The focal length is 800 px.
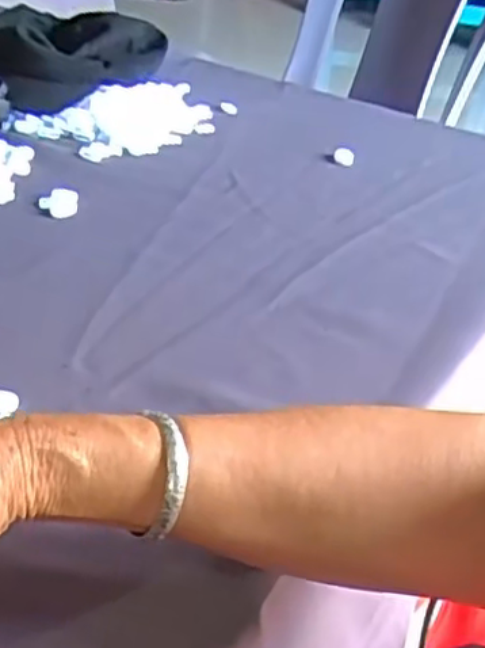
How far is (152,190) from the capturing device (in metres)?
0.72

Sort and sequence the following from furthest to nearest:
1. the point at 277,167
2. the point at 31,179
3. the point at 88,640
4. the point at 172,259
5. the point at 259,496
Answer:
the point at 277,167
the point at 31,179
the point at 172,259
the point at 88,640
the point at 259,496

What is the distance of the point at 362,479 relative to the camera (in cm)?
32.0

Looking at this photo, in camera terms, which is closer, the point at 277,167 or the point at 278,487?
the point at 278,487

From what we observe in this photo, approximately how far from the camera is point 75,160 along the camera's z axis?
2.471 feet

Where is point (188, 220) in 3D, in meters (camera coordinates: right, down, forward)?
(-0.046, -0.083, 0.684)

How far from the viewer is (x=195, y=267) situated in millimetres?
632

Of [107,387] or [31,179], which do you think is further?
[31,179]

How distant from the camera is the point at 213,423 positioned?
1.068 feet

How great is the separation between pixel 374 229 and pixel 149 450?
44.0 cm

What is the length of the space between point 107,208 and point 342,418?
405 millimetres

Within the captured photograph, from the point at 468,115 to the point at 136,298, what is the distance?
2.14 m

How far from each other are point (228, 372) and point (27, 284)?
0.548ft

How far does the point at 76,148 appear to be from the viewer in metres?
0.77

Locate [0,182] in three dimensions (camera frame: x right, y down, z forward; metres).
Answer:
(-0.211, -0.122, 0.706)

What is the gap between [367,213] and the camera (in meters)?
0.73

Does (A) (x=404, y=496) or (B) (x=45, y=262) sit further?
(B) (x=45, y=262)

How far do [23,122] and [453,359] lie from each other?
1.542 feet

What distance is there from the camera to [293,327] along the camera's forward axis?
1.868 ft

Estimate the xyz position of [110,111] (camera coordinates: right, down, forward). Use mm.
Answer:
(-130, -201, 811)

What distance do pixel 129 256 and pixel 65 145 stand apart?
0.20 meters

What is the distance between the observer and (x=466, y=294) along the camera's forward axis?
24.82 inches

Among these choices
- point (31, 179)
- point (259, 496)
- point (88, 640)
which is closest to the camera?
point (259, 496)
